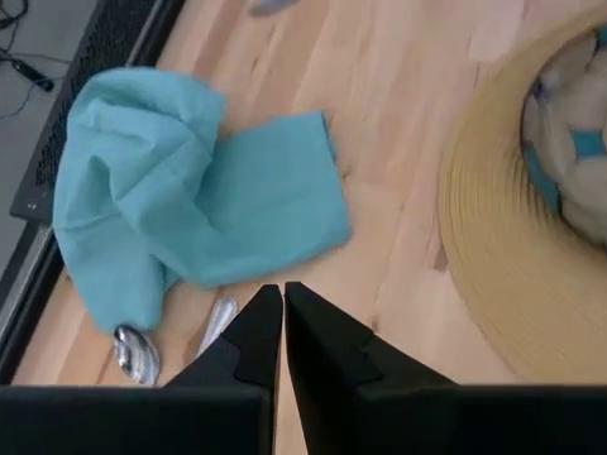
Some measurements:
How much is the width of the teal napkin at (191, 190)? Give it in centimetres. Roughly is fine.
28

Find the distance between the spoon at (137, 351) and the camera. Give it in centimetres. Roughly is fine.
37

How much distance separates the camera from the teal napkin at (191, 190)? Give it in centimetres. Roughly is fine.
37

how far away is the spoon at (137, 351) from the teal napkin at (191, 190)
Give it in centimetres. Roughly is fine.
15

